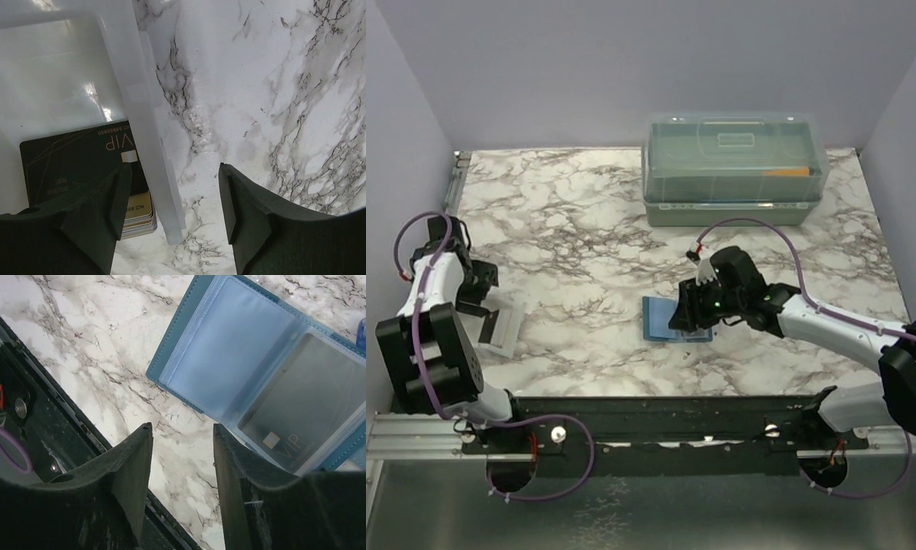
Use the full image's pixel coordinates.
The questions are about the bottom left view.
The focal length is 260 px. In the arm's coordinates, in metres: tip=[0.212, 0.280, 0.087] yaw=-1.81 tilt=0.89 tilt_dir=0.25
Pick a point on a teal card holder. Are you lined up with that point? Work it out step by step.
Teal card holder: pixel (222, 355)
Where the gripper would land, going straight down: (223, 412)
Gap right in the picture ≈ 0.003 m
Gap up in the picture ≈ 0.044 m
Picture right, in the arm's axes = (cos(yaw), sin(yaw)) = (cos(-1.81), sin(-1.81)) = (-0.237, -0.972)
Picture up, in the arm's axes = (-sin(yaw), cos(yaw)) = (0.972, -0.237)
Move = gap right × picture right + gap up × picture up = 0.003 × (-0.237, -0.972) + 0.044 × (0.972, -0.237) = (0.042, -0.013) m
New position = tip + move = (0.212, 0.280) + (0.042, -0.013) = (0.254, 0.267) m
Distance to move = √(0.042² + (-0.013)²) = 0.044 m
Lined up (within 0.02 m)? 0.044 ≥ 0.02, so no
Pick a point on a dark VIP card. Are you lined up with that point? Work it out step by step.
Dark VIP card: pixel (313, 394)
Where the gripper would land, going straight down: (223, 412)
Gap right in the picture ≈ 0.064 m
Gap up in the picture ≈ 0.016 m
Picture right, in the arm's axes = (cos(yaw), sin(yaw)) = (cos(-1.81), sin(-1.81)) = (-0.237, -0.972)
Picture up, in the arm's axes = (-sin(yaw), cos(yaw)) = (0.972, -0.237)
Move = gap right × picture right + gap up × picture up = 0.064 × (-0.237, -0.972) + 0.016 × (0.972, -0.237) = (0.000, -0.066) m
New position = tip + move = (0.212, 0.280) + (0.000, -0.066) = (0.212, 0.214) m
Distance to move = √(0.000² + (-0.066)²) = 0.066 m
Lined up (within 0.02 m)? 0.066 ≥ 0.02, so no
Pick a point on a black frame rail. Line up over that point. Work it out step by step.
Black frame rail: pixel (59, 405)
Where the gripper would land, going straight down: (223, 412)
Gap right in the picture ≈ -0.246 m
Gap up in the picture ≈ -0.013 m, ignoring height (the point only appears above the landing spot because of the viewpoint)
Picture right, in the arm's axes = (cos(yaw), sin(yaw)) = (cos(-1.81), sin(-1.81)) = (-0.237, -0.972)
Picture up, in the arm's axes = (-sin(yaw), cos(yaw)) = (0.972, -0.237)
Move = gap right × picture right + gap up × picture up = -0.246 × (-0.237, -0.972) + (-0.013) × (0.972, -0.237) = (0.046, 0.242) m
New position = tip + move = (0.212, 0.280) + (0.046, 0.242) = (0.258, 0.522) m
Distance to move = √(0.046² + 0.242²) = 0.246 m
Lined up before the move (within 0.02 m)? 0.246 ≥ 0.02, so no
